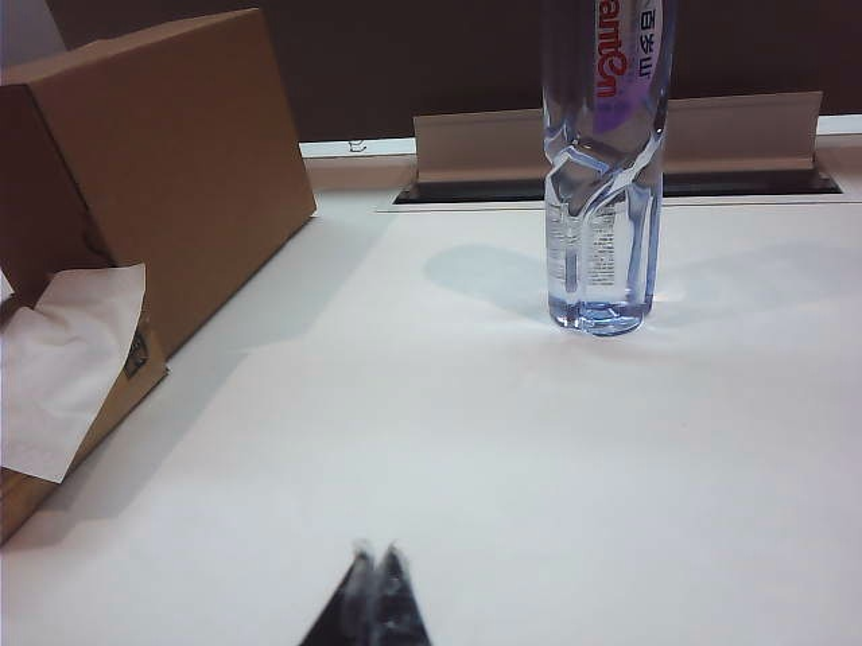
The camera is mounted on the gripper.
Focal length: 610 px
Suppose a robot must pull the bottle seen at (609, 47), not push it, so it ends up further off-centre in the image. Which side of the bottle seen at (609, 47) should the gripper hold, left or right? Right.
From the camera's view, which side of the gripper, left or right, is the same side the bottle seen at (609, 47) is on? Right.
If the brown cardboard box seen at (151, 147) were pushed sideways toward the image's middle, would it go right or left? Right.
